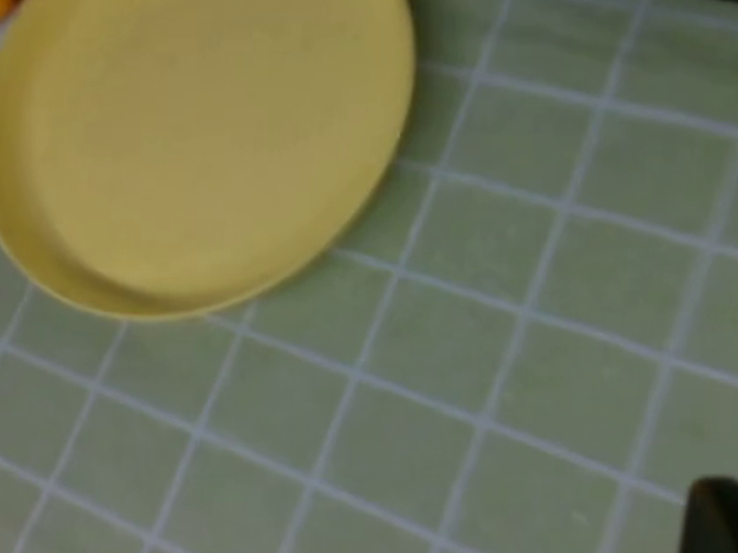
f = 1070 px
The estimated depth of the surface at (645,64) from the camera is 15.5 inches.
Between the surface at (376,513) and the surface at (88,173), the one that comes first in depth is the surface at (376,513).
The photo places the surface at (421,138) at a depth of 16.1 inches.
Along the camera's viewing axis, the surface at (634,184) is 14.9 inches out.
